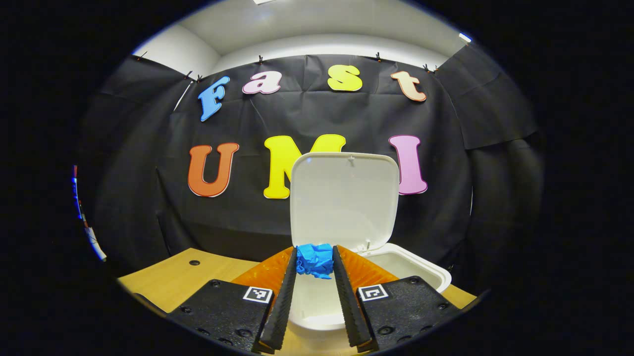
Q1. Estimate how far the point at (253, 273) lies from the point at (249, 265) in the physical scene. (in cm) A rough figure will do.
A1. approximately 56 cm

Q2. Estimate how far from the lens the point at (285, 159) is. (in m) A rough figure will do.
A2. approximately 0.59 m

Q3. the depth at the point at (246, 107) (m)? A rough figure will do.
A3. approximately 0.62 m

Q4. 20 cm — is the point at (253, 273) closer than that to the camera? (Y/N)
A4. Y

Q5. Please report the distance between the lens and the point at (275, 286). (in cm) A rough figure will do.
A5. approximately 8 cm

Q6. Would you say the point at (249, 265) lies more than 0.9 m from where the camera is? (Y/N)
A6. N

